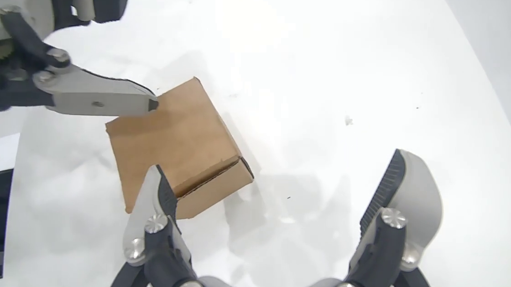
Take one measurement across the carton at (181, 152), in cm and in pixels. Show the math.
Physical span ≈ 8.3 cm
Endpoints: (121, 185), (227, 129)
Span in the image = √((227 - 121)² + (185 - 129)²) = 120 px
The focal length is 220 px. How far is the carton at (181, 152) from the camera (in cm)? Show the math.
Distance = focal length · physical span / span in the image = 220 · 8.3 / 120 = 15.2 cm
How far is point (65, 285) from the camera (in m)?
0.20
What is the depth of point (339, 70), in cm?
25.9
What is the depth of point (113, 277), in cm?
20.4
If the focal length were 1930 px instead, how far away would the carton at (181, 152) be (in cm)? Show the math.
Distance = focal length · physical span / span in the image = 1930 · 8.3 / 120 = 133.5 cm
